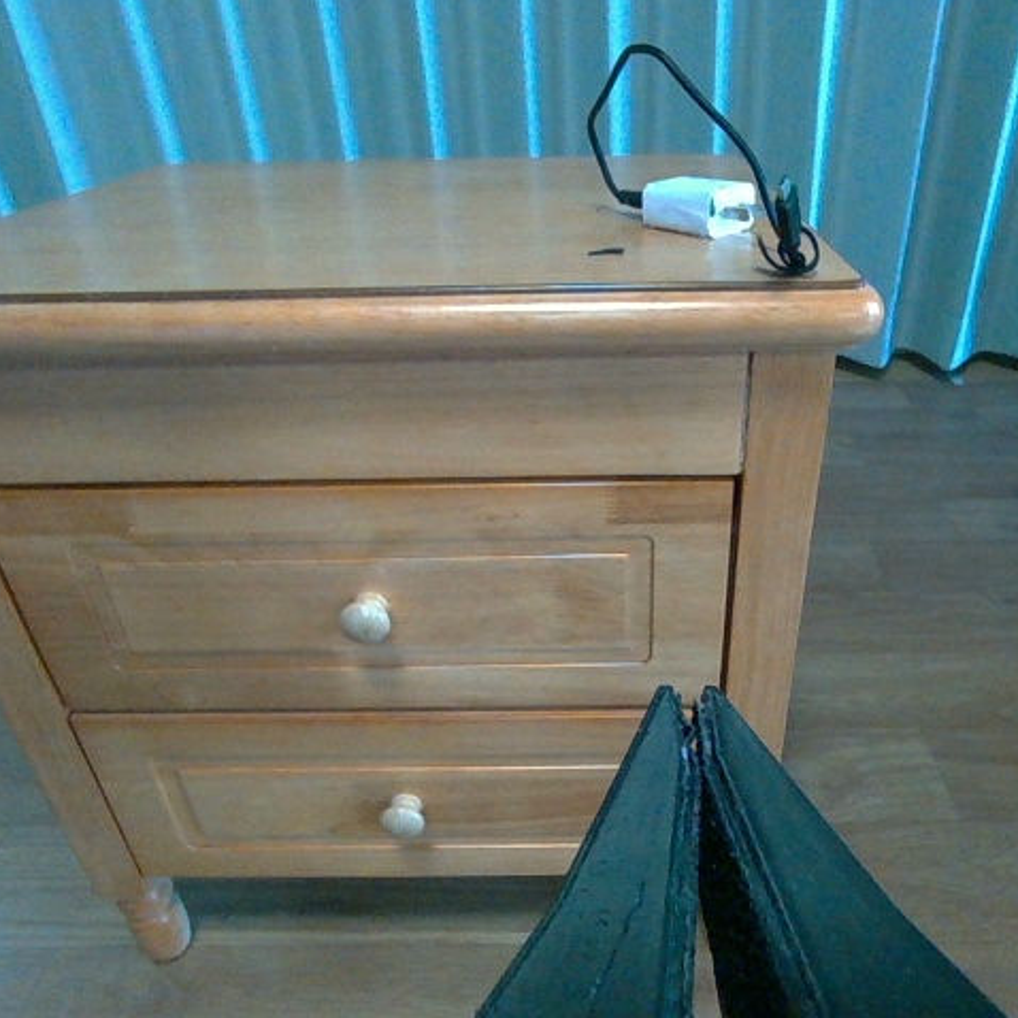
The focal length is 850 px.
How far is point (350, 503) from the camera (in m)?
0.405
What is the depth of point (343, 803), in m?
0.517
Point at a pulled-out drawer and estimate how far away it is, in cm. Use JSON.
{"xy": [484, 593], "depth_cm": 43.1}
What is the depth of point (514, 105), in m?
1.292
